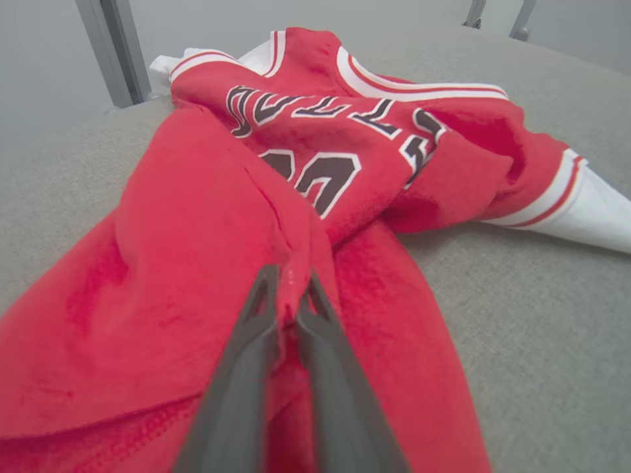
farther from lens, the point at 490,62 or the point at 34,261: point at 490,62
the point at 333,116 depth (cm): 15
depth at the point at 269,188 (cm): 14
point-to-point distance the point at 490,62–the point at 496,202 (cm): 34
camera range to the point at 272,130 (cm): 17
